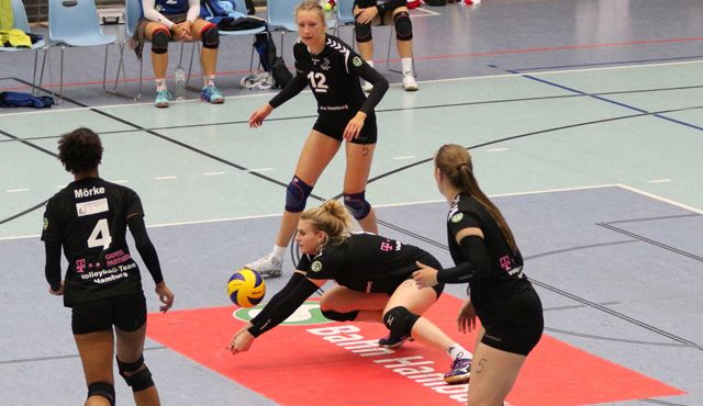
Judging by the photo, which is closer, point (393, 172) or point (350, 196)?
point (350, 196)

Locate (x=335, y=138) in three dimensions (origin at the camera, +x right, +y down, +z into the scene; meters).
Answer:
(-0.10, -0.42, 14.40)

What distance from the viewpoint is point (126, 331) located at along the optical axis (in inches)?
391

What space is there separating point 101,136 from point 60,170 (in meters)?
1.92

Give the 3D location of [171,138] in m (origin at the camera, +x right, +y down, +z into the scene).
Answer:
(-1.69, -0.60, 20.70)

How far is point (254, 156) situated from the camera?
64.8 feet

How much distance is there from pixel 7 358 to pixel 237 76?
43.4 feet

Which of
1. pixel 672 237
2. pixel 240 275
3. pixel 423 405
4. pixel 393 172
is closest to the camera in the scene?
pixel 423 405

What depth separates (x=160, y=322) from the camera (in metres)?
13.4

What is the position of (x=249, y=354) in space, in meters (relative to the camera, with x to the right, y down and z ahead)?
(-0.58, 0.86, 12.51)

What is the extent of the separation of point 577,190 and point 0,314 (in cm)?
607

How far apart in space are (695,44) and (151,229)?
1301cm

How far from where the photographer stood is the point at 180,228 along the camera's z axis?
53.9 ft

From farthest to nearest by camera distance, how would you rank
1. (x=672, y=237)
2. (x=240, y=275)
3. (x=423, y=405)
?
(x=672, y=237)
(x=240, y=275)
(x=423, y=405)

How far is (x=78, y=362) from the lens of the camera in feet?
40.1

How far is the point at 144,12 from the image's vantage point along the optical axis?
22.9 meters

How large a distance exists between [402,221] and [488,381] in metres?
7.22

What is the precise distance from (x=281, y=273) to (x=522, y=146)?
19.1 ft

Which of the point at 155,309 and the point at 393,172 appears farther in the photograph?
the point at 393,172

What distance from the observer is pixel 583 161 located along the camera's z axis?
1942cm

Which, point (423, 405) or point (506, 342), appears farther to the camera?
point (423, 405)

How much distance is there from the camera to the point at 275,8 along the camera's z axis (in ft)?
81.6

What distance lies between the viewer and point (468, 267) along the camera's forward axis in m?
9.28
